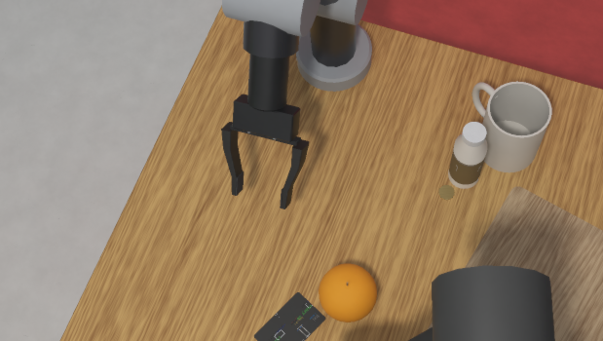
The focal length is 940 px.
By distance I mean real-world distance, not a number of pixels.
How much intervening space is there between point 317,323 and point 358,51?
1.332ft

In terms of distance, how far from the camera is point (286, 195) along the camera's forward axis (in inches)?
46.50

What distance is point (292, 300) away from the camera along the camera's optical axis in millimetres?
1280

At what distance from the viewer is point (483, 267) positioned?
2.526 ft

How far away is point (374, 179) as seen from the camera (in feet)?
4.412

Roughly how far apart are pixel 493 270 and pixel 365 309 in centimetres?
46.6

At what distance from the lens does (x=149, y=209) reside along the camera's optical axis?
1345mm

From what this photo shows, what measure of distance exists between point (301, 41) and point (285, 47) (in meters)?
0.330

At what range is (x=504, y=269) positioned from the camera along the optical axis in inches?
30.24

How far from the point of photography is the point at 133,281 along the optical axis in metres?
1.304

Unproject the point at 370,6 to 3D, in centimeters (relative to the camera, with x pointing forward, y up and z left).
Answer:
(175.5, 30.6, -12.9)

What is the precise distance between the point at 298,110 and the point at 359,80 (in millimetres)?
284

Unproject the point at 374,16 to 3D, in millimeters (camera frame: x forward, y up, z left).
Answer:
(1780, 292, -138)

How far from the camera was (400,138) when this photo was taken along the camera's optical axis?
136.8cm

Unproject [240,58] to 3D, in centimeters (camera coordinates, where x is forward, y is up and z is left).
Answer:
(143.7, 17.1, 9.4)

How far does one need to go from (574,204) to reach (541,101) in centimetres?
15.5

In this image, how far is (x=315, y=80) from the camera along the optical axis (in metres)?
1.385

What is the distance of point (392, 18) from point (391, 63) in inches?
14.53
